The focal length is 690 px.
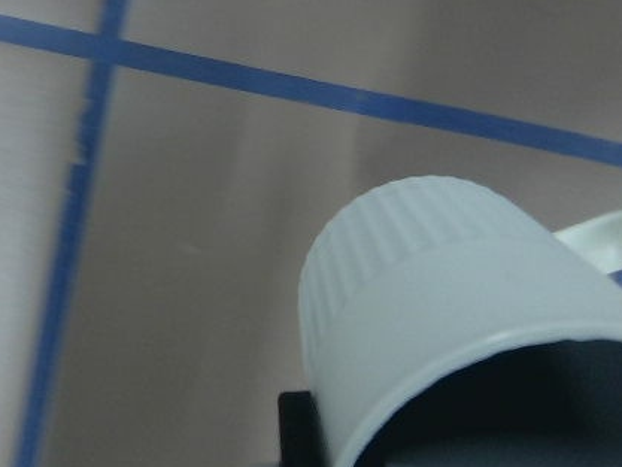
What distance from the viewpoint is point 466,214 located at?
166 millimetres

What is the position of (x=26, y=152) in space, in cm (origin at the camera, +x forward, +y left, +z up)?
(26.4, 11.2, 3.1)

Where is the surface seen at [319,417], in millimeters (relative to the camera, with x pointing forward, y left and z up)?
(143, -2, -37)

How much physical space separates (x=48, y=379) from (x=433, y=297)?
0.701ft

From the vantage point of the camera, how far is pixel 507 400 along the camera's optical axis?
0.202 meters

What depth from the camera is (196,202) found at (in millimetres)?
280

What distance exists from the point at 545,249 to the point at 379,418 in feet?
0.184

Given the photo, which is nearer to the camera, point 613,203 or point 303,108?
point 303,108

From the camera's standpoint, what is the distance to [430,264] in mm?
146

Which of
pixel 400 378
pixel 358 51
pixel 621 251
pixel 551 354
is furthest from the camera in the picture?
pixel 621 251

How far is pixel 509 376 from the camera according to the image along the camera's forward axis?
0.207 metres

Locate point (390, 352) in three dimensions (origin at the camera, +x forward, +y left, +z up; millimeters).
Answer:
(129, -14, -22)

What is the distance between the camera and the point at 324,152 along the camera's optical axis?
0.925 ft

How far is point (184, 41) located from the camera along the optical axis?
261 mm

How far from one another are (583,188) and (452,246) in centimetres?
17.8

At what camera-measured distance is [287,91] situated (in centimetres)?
27.3

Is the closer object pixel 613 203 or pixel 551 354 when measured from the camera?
pixel 551 354

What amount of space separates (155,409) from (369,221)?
17.3 cm

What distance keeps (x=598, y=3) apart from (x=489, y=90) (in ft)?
0.180

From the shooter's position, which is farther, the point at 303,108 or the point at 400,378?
the point at 303,108

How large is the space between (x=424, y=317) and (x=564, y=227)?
198 millimetres

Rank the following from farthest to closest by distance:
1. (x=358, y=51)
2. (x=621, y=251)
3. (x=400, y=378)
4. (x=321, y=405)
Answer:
(x=621, y=251), (x=358, y=51), (x=321, y=405), (x=400, y=378)

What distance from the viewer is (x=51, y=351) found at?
29.0 centimetres
